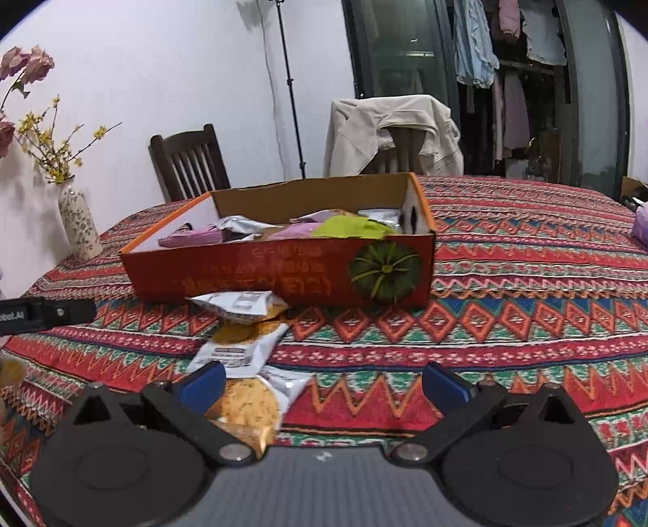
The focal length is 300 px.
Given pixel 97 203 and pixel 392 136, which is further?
pixel 392 136

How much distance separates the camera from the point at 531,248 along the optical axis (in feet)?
1.031

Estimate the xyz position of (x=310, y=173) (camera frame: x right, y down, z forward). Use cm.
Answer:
(-9.9, -76.6, 182.9)

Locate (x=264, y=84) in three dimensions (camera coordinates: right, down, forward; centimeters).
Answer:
(-36.0, -122.6, 144.0)

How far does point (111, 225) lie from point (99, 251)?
22.9cm

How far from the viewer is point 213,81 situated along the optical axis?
1.056 m

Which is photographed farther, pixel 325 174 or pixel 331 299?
pixel 325 174

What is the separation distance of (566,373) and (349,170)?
1121 millimetres

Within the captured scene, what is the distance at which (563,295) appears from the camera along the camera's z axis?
23.0 centimetres

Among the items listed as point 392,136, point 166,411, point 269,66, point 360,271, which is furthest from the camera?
point 269,66

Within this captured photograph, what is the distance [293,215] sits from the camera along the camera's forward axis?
455 millimetres

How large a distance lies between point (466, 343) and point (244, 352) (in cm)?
16.2

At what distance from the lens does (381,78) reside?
63.47 inches

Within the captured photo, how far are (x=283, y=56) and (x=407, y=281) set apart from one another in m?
1.859

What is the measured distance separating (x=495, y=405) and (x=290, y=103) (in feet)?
6.325

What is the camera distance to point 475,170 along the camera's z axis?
2.827 m

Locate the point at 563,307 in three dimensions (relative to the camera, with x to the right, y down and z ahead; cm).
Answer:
(22.3, 1.3, 21.6)

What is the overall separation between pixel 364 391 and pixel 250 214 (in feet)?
1.217

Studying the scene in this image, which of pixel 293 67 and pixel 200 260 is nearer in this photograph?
pixel 200 260

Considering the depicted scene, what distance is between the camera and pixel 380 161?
1.150 metres

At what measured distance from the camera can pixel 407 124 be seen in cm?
101.8

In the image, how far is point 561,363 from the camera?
6.62 inches

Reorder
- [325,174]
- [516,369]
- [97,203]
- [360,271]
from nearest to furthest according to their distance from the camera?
[516,369]
[360,271]
[97,203]
[325,174]
